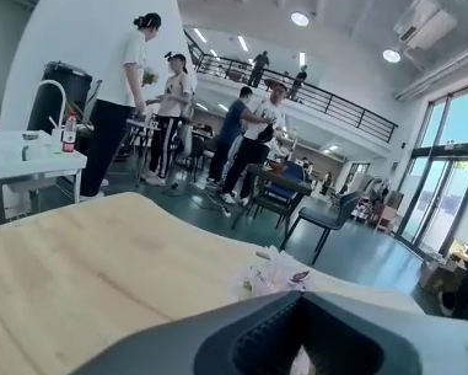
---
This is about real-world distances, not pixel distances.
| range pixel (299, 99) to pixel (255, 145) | 4.58 meters |
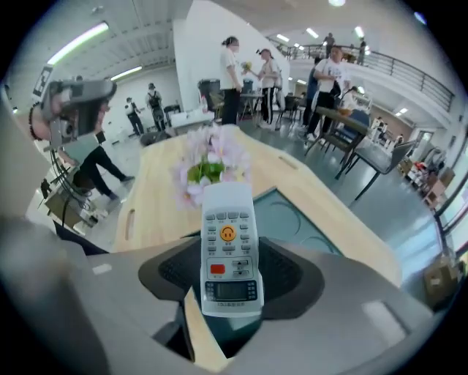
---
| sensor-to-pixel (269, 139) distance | 1.73 meters |
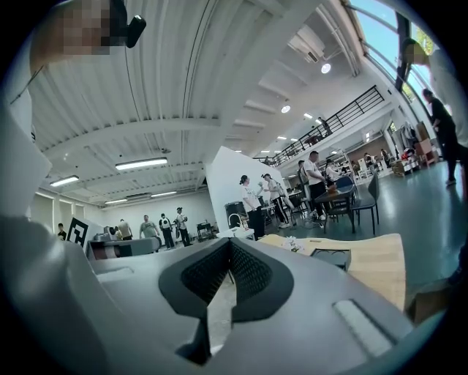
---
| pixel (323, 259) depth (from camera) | 0.46 meters |
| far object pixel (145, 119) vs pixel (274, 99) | pixel (274, 99) |
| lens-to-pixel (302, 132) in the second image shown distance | 2.05 meters |
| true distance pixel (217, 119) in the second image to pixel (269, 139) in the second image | 1.48 meters |
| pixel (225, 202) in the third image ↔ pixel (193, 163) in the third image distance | 1.60 meters |
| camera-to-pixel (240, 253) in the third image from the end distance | 0.63 meters |
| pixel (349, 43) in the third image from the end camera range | 4.57 meters |
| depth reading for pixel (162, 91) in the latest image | 1.04 meters |
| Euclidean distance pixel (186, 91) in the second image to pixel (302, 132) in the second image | 2.66 meters |
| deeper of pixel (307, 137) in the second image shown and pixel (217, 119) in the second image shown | pixel (217, 119) in the second image shown |
